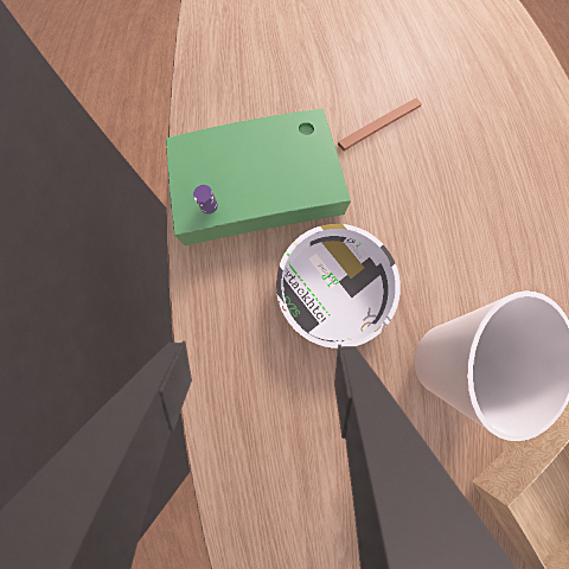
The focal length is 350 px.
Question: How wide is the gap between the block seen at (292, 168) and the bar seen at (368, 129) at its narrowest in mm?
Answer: 11 mm

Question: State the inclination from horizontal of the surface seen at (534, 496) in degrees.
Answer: 0°

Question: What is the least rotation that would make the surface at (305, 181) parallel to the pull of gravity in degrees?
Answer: 90°

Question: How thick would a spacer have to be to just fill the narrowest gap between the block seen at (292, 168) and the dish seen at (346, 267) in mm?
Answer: 15 mm

